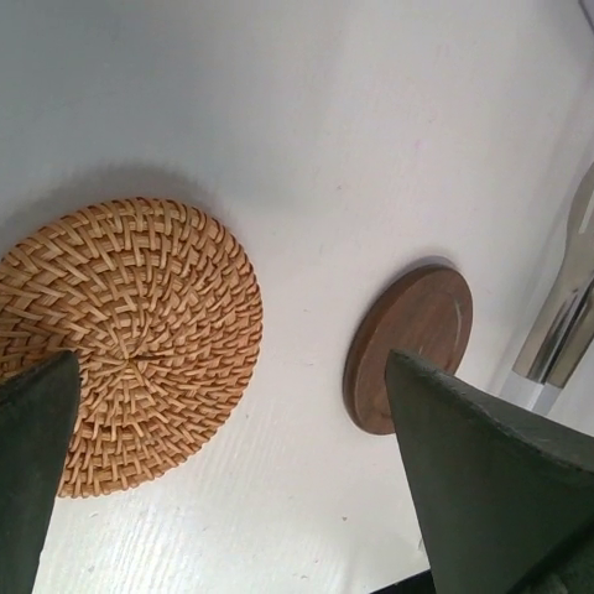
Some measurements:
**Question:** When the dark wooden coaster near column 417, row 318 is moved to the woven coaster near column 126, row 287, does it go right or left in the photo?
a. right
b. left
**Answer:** b. left

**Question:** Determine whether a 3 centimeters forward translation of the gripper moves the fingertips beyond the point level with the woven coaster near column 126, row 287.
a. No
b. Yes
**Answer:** b. Yes

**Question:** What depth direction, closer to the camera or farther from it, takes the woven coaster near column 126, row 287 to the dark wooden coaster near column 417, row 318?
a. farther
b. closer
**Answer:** a. farther

